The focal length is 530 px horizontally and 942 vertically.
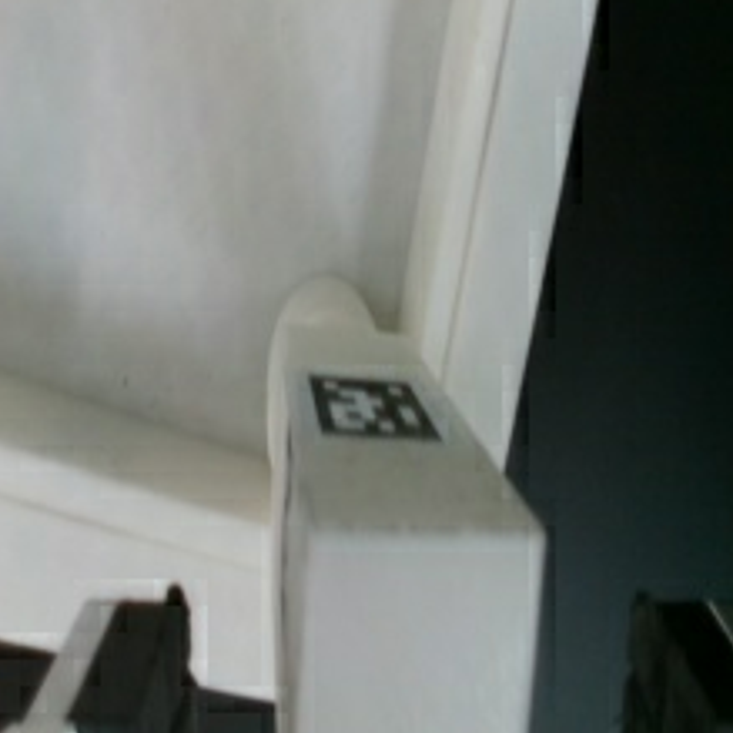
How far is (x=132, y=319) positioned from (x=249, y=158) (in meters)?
0.041

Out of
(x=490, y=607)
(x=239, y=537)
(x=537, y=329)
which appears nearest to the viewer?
(x=490, y=607)

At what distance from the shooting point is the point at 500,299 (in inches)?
5.32

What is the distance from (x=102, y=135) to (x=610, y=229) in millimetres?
151

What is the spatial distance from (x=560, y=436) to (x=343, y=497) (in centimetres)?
13.3

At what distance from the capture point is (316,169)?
14.9cm

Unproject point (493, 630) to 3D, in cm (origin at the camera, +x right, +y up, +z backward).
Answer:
(1.6, -1.9, -6.6)

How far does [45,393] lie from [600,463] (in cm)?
17.4

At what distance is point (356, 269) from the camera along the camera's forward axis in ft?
0.509

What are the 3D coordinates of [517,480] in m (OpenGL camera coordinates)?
(0.051, -0.022, -0.179)

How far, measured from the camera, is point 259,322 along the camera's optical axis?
0.153 m

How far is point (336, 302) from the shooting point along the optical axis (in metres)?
0.146

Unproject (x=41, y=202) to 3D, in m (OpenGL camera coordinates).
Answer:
(-0.084, 0.024, -0.139)

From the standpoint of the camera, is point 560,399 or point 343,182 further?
point 560,399

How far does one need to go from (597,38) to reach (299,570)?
141mm

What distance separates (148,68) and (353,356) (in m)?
0.072

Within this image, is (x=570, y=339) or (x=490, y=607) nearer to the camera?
(x=490, y=607)

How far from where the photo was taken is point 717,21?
0.539 feet

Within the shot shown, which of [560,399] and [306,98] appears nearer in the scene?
[306,98]

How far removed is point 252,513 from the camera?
0.137 metres

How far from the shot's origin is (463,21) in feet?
0.441

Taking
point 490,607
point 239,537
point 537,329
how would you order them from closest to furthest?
1. point 490,607
2. point 239,537
3. point 537,329

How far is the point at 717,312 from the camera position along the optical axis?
0.597 ft
